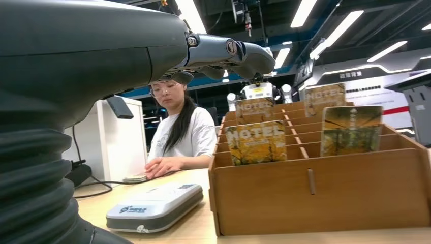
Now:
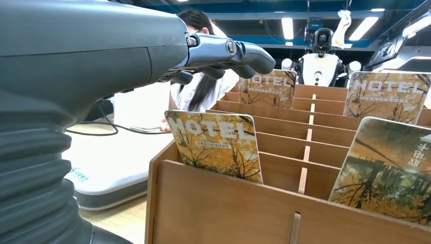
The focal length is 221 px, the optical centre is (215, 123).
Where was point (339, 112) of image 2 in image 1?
[303, 115]
